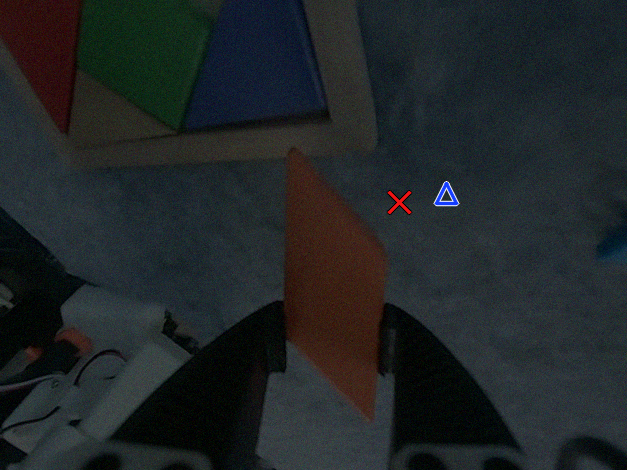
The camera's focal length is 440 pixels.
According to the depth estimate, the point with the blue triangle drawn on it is 5.2 in from the camera.
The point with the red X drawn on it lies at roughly 5.5 in from the camera.
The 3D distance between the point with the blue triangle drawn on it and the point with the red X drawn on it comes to 0.6 in.
